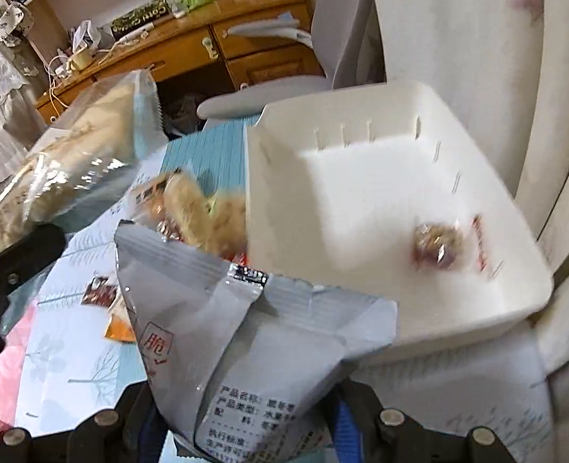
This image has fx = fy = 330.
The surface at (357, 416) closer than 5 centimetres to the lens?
no

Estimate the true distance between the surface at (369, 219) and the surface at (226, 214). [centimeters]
Roughly 16 centimetres in a straight line.

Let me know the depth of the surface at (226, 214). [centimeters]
It's about 37 centimetres away.

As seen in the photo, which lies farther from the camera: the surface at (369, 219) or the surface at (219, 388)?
Probably the surface at (369, 219).

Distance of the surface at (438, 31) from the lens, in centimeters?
Roughly 34 centimetres from the viewpoint.

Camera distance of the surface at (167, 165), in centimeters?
The surface at (167, 165) sits about 52 centimetres away.

